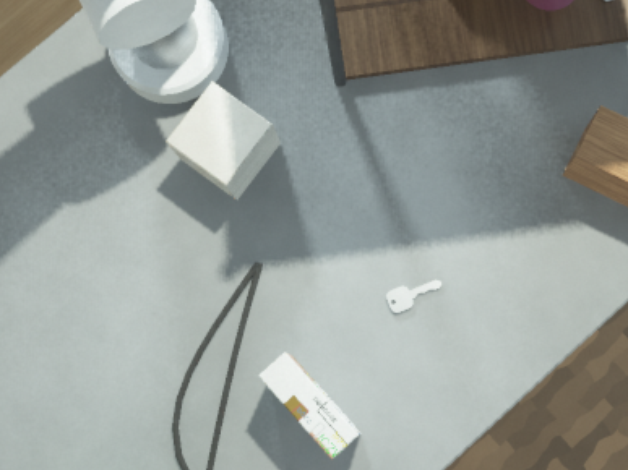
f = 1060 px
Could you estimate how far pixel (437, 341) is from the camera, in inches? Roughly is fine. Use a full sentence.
The z-distance from the camera to pixel (437, 341) is 34 inches.
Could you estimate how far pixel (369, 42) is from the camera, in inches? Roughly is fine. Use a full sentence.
The z-distance from the camera to pixel (369, 42) is 35 inches.
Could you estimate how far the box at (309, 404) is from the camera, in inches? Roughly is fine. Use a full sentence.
The z-distance from the camera to the box at (309, 404) is 31 inches.
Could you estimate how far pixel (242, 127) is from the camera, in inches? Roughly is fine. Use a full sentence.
The z-distance from the camera to pixel (242, 127) is 33 inches.
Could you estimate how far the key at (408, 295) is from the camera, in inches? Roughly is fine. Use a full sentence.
The z-distance from the camera to the key at (408, 295) is 34 inches.
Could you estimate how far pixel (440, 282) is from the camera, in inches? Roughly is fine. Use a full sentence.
The z-distance from the camera to pixel (440, 282) is 34 inches.
